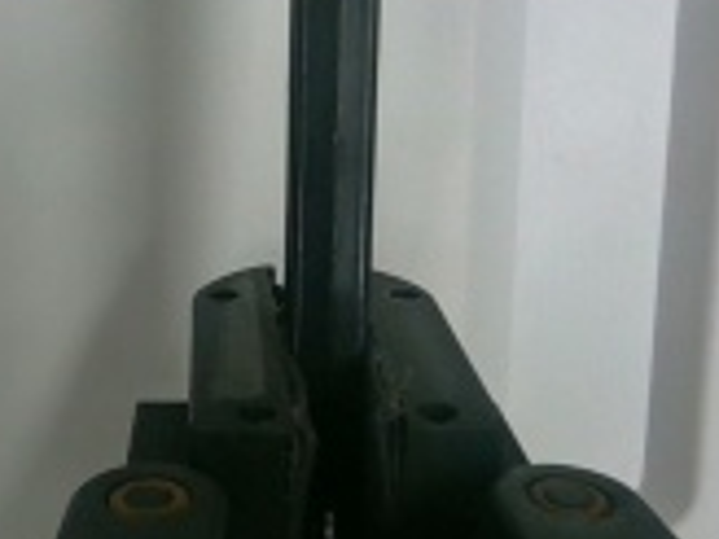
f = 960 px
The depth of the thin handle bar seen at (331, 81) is nine centimetres.
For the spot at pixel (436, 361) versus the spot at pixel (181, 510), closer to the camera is the spot at pixel (181, 510).
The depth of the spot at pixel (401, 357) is nine centimetres.
